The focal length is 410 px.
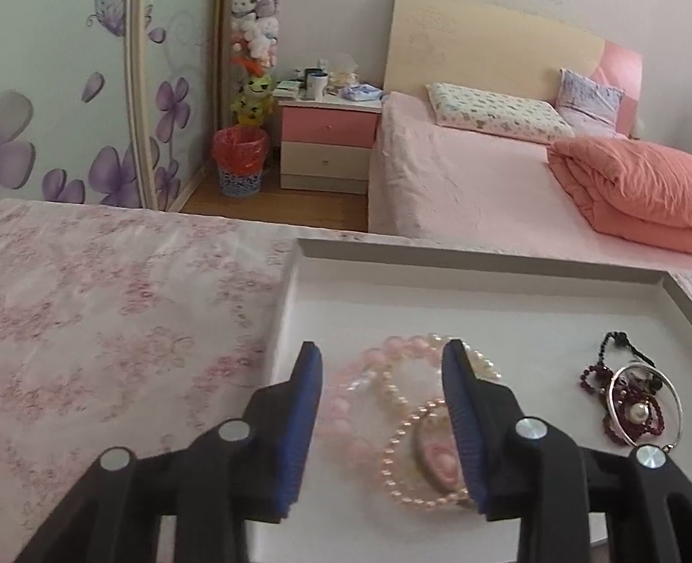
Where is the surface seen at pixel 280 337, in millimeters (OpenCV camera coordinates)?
(-36, 31, 221)

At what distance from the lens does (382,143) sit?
1.545 m

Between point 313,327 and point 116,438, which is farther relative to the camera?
point 313,327

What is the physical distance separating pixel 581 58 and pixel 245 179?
1.862m

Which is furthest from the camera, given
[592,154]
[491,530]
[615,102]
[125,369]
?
[615,102]

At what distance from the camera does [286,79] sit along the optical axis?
1.938m

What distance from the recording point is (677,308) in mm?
267

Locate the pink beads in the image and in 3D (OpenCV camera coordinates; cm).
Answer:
(378, 406), at (1.6, 6.7, 21.3)

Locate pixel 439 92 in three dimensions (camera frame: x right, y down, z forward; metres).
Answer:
(0.412, -0.848, 1.673)

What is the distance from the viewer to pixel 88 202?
106.2 cm

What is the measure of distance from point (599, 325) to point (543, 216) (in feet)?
2.993

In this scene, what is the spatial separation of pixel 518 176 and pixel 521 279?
114.1cm

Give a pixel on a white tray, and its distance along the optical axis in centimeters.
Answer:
(518, 299), 28.8 centimeters

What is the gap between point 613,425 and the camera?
0.644 ft

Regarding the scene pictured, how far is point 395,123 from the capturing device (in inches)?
61.57

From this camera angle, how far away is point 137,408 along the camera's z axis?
196 mm

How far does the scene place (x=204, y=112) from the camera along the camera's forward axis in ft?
6.057

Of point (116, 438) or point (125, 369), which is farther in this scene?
point (125, 369)

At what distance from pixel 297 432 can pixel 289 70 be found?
216.5cm
